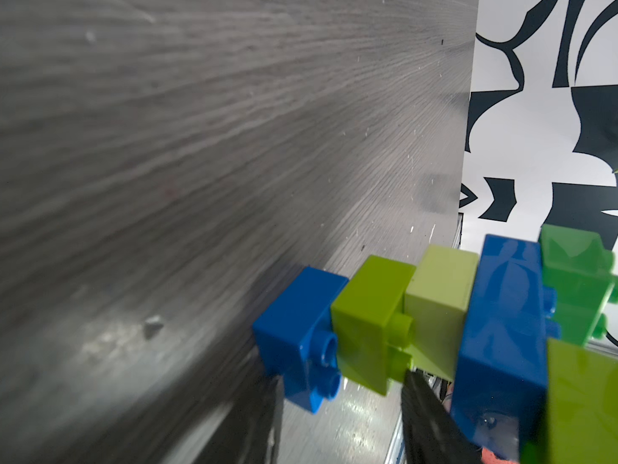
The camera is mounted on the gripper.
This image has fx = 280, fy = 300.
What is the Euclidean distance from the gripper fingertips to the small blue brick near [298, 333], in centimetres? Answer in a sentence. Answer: The gap between the jaw tips and the small blue brick near [298, 333] is about 3.2 centimetres.
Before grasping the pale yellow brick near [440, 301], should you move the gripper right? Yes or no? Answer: yes
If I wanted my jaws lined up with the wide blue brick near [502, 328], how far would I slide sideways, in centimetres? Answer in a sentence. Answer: The TCP must translate sideways to align with the wide blue brick near [502, 328], by 4.3 centimetres to the right.
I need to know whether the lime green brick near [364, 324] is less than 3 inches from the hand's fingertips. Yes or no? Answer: yes
